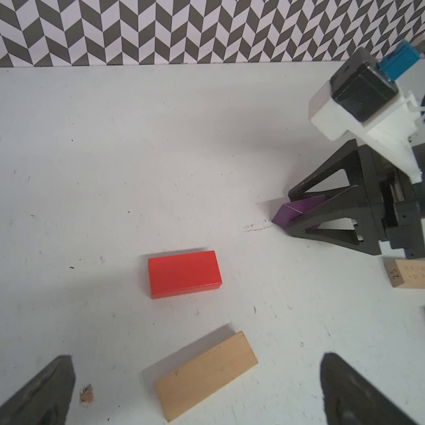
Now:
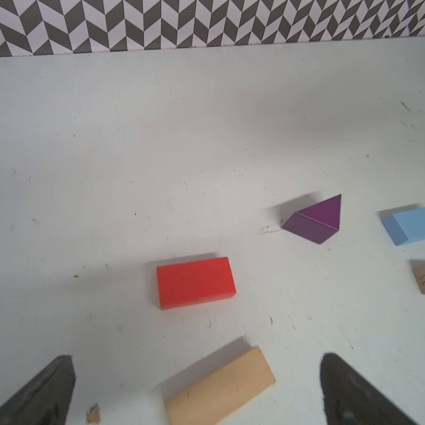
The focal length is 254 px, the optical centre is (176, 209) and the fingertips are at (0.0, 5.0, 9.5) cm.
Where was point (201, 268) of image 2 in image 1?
[190, 261]
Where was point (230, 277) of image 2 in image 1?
[217, 269]
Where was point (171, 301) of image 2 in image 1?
[161, 290]
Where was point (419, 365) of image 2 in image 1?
[390, 350]
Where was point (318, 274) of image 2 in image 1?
[298, 268]
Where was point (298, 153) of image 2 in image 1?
[281, 159]
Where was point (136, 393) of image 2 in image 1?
[127, 374]
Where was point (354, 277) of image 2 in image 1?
[332, 270]
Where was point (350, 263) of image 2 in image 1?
[328, 258]
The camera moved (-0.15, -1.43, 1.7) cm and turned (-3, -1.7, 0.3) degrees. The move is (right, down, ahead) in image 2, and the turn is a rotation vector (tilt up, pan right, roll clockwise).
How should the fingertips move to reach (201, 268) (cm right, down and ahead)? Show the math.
Same point in image 1: (190, 261)
Lens distortion: small
Corrected for the turn = (190, 261) rotated by (3, 1.7, -0.3) degrees = (198, 247)
Shift in y = 247 - 268 = -21 px
Pixels from centre = 247 - 209 = 38 px
Depth = (focal length * move down - pixels from centre * move ahead) / shift = (254 * (-1.43) - 38 * 1.7) / (-21) = (-363.22 - 64.6) / (-21) = -427.82 / (-21) = 20.4 cm
Right of the camera: about 2.0 cm
Down from the camera: about 4.4 cm
From the fingertips = (right, down, depth) - fingertips = (2.0, 4.4, 20.4) - (0.0, 5.0, 9.5) = (2.0, -0.6, 10.9) cm
If I closed now, would that point be between the fingertips? no
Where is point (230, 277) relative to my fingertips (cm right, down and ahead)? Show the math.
Same point in image 1: (217, 269)
Lens distortion: small
Corrected for the turn = (217, 269) rotated by (3, 1.7, -0.3) degrees = (225, 255)
Shift in y = 255 - 277 = -22 px
Pixels from centre = 255 - 209 = 46 px
Depth = (focal length * move down - pixels from centre * move ahead) / shift = (254 * (-1.43) - 46 * 1.7) / (-22) = (-363.22 - 78.2) / (-22) = -441.42 / (-22) = 20.1 cm
Right of the camera: about 4.2 cm
Down from the camera: about 5.0 cm
From the fingertips = (right, down, depth) - fingertips = (4.2, 5.0, 20.1) - (0.0, 5.0, 9.5) = (4.2, 0.0, 10.6) cm
If I closed now, would that point be between the fingertips? no
